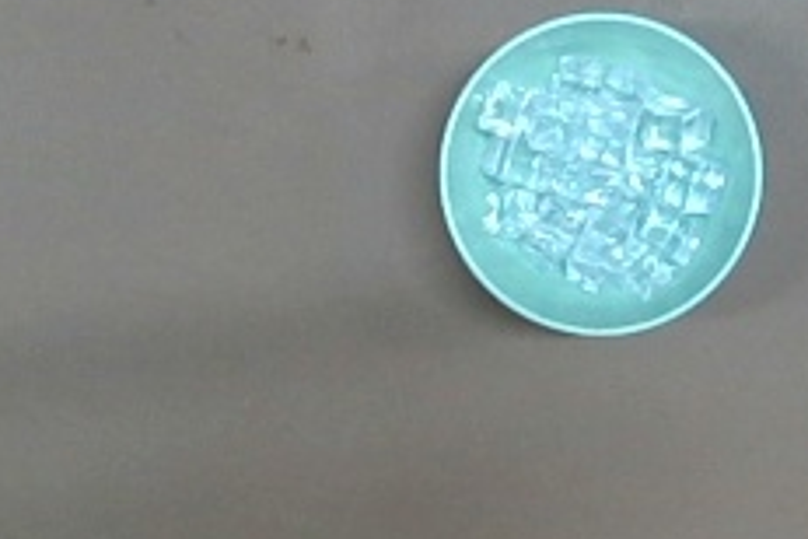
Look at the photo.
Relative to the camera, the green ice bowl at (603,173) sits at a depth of 59.0 centimeters.
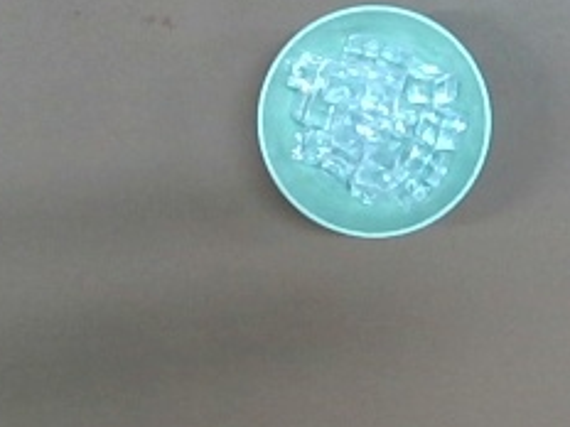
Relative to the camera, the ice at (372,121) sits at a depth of 57.4 centimeters.
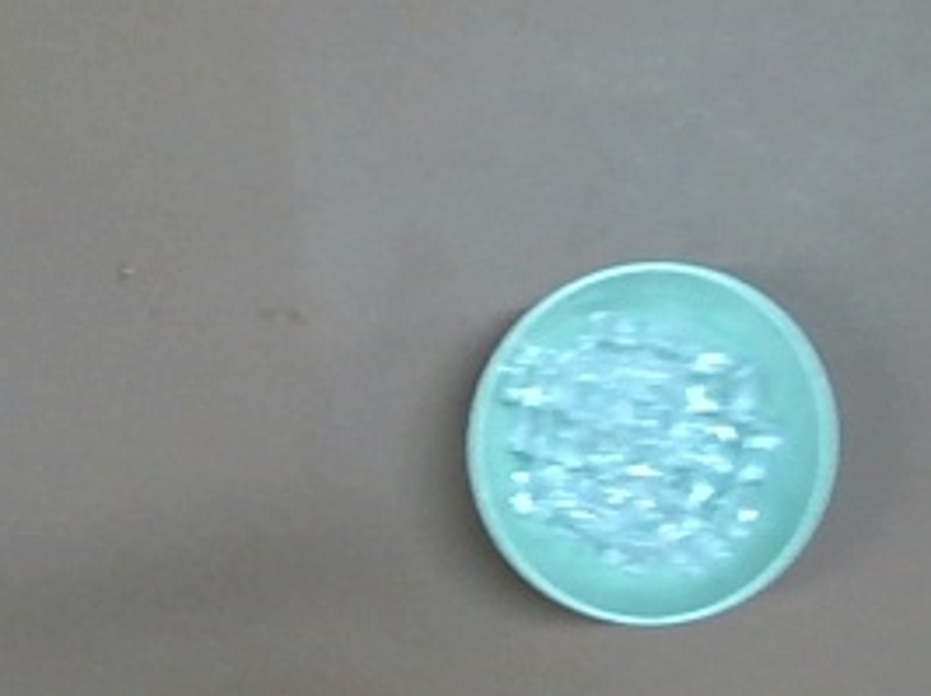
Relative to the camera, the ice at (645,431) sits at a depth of 52.6 centimeters.
